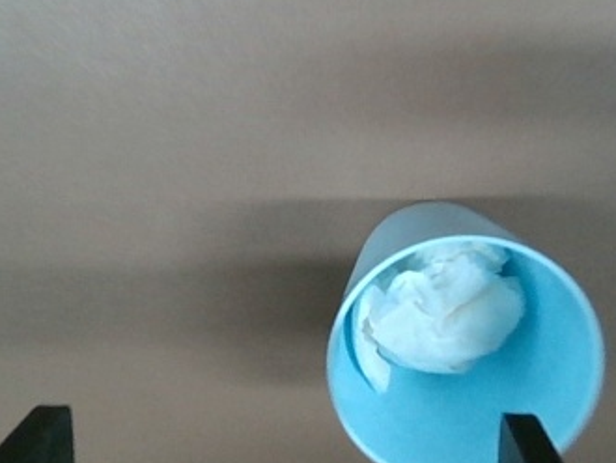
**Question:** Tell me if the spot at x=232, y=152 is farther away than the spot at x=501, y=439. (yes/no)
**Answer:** Yes.

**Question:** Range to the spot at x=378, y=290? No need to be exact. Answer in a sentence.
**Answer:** The camera is 10 inches from the spot at x=378, y=290.

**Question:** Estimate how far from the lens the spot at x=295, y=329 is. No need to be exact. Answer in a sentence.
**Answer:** That's 12 inches.

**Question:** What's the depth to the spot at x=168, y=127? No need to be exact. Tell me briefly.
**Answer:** 11 inches or so.

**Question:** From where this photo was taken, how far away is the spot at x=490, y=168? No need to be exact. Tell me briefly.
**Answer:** About 11 inches from the camera.

